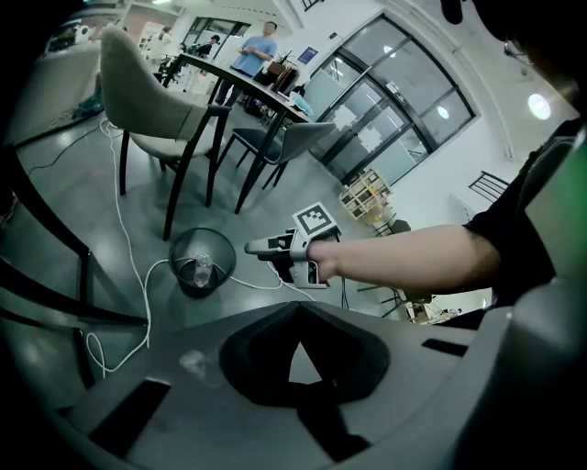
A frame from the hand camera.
measured depth of the spot at (x=401, y=140): 2.58 m
distance from camera to the spot at (x=242, y=125): 1.86 m
the spot at (x=299, y=200) range from camera: 1.60 m
farther of the spot at (x=371, y=128) and the spot at (x=293, y=195): The spot at (x=371, y=128)
